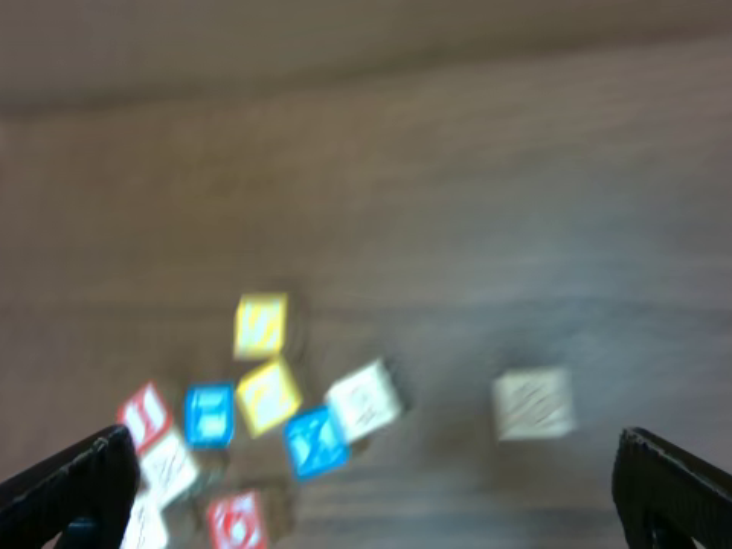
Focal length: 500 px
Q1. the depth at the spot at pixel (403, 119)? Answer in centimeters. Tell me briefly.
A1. Roughly 31.8 cm from the viewpoint.

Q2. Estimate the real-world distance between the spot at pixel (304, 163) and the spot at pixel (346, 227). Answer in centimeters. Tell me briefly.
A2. I get 5.7 cm.

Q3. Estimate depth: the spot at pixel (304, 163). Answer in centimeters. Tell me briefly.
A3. Around 33.3 cm.

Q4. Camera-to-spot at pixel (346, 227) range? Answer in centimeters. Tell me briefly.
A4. Approximately 31.4 cm.

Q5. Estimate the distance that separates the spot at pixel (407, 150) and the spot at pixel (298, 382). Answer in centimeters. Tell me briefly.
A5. About 15.9 cm apart.

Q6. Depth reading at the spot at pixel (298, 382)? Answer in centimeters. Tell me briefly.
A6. I'd say 29.8 cm.

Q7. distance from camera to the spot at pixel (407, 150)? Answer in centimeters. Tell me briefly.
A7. Roughly 31.3 cm.

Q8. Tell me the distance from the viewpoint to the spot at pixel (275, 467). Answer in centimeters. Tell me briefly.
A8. It's about 29.3 cm away.

